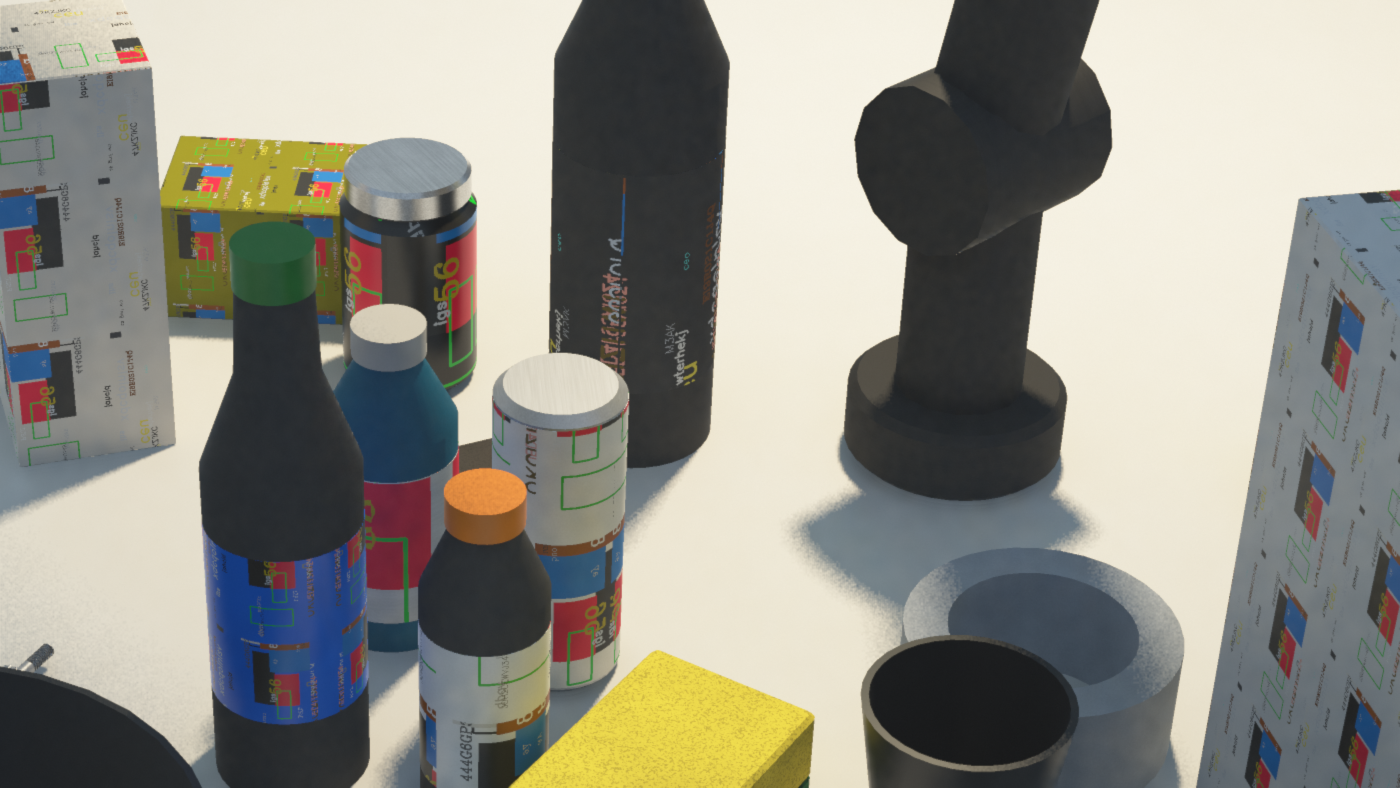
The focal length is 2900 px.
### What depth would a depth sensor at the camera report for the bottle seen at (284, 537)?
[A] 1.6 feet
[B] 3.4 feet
B

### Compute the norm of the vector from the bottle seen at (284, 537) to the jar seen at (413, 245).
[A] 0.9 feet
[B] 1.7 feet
A

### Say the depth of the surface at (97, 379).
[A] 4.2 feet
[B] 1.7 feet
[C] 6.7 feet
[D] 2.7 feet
A

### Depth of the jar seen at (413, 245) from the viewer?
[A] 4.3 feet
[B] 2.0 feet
A

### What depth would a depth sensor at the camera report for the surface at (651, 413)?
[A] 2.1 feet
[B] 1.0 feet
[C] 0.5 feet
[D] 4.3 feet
D

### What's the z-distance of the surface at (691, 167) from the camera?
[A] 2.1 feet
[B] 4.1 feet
B

